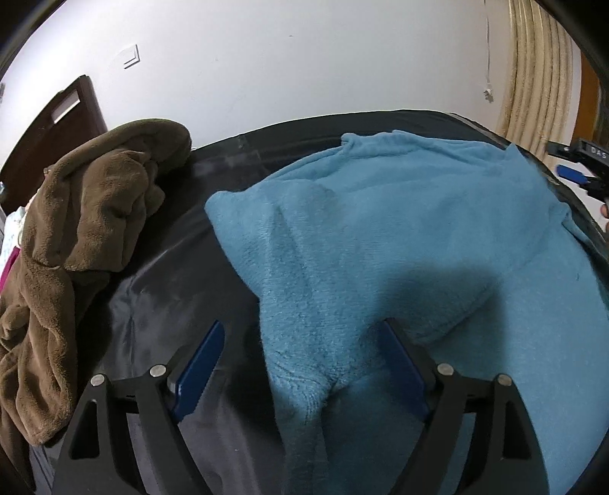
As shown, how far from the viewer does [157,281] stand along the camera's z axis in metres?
0.165

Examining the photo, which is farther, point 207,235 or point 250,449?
point 207,235

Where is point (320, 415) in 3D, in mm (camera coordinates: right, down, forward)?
(9, 71, 89)

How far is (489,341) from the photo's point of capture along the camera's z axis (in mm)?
104

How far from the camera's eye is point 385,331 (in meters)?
0.100

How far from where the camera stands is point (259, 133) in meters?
0.355

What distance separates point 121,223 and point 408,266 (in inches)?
9.21

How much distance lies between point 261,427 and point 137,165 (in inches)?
9.58

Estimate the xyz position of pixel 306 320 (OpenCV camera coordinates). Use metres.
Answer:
(0.003, 0.030, 0.110)

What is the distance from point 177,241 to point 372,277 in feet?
0.554

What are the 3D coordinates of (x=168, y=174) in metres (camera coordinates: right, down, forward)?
(-0.189, -0.120, 0.283)

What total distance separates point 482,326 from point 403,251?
74mm

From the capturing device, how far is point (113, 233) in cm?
15.6

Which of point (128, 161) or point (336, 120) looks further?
point (336, 120)

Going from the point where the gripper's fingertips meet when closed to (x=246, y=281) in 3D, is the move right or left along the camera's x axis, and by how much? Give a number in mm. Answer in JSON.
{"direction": "left", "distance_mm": 31}

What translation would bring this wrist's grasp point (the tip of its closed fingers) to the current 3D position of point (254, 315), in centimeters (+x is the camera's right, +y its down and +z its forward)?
(-2.8, 0.1, 1.1)

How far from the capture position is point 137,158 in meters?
0.189

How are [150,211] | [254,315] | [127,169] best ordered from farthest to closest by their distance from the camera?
[150,211]
[127,169]
[254,315]

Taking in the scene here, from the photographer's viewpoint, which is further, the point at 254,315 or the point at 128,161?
the point at 128,161

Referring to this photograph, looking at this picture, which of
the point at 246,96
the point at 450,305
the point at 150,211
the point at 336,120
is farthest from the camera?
the point at 246,96

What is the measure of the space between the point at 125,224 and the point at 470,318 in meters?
0.287

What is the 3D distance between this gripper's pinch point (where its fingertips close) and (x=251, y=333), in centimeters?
3.1

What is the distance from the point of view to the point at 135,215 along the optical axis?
0.638 ft

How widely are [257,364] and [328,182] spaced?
0.564 feet

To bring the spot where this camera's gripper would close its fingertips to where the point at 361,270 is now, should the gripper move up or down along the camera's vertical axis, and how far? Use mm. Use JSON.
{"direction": "up", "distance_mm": 28}

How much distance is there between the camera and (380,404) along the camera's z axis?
9.4 cm

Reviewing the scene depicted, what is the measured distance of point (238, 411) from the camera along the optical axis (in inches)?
4.07
